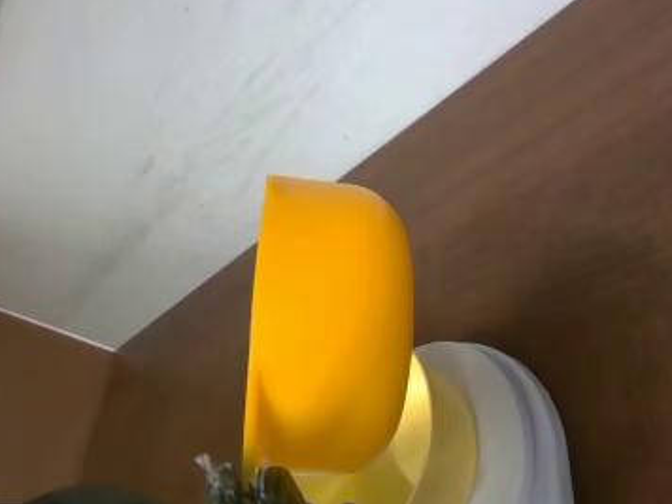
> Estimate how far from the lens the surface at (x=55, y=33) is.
Approximately 53.2 cm.
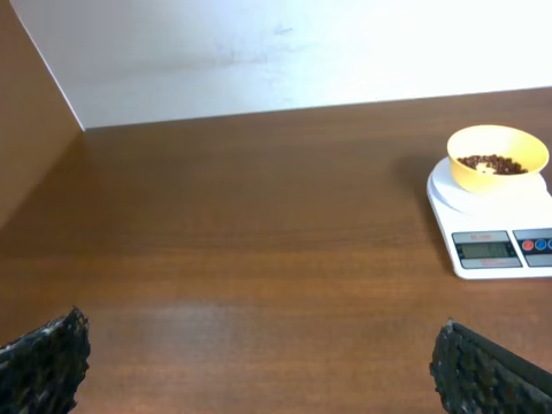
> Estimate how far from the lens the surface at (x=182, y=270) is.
Approximately 52.2 cm.
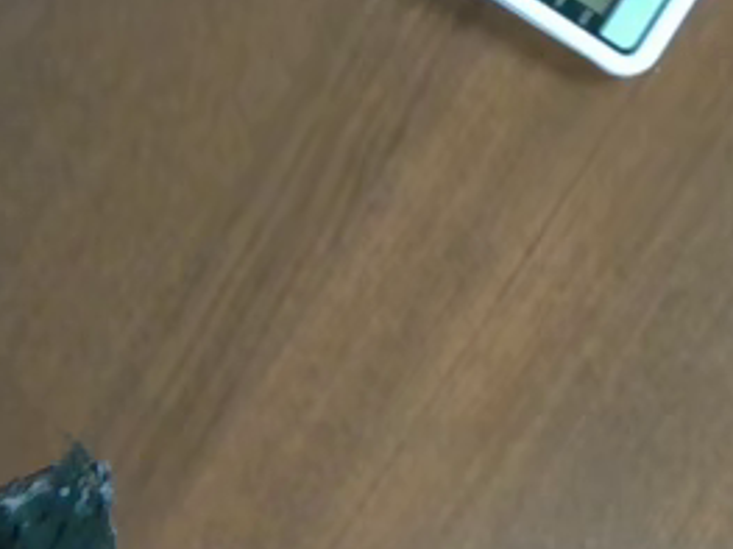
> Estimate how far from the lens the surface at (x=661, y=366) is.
Approximately 31.0 cm.
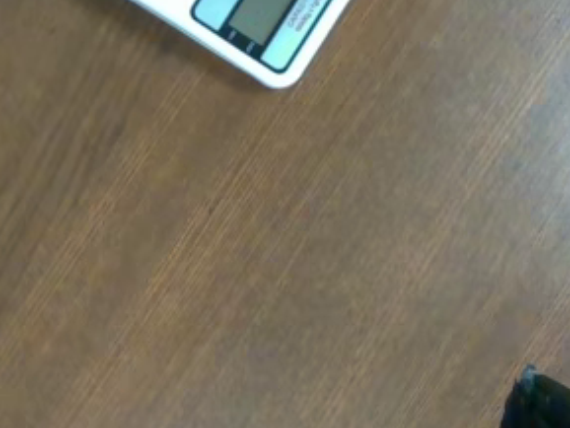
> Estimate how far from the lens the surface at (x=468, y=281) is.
Approximately 33.2 cm.
